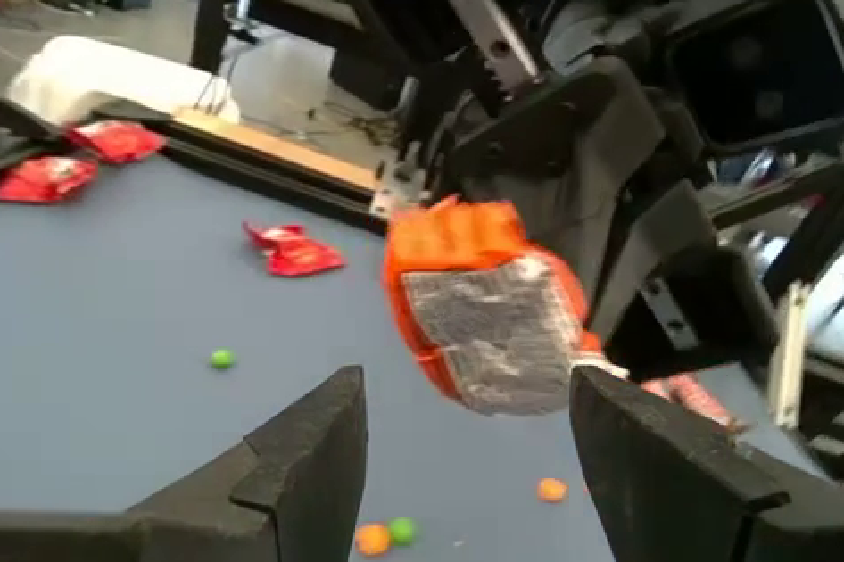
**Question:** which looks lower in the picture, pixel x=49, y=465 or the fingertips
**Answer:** Pixel x=49, y=465.

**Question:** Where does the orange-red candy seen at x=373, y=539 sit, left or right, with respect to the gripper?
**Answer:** left

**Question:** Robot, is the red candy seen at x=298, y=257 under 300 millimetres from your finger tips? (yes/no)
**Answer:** No.

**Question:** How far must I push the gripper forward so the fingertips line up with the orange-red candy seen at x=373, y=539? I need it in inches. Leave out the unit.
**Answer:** 5.6

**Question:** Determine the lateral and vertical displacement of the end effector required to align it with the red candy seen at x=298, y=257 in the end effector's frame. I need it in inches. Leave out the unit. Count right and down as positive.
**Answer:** (-4.5, 3.1)

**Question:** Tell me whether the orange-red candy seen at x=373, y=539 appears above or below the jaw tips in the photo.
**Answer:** Below.

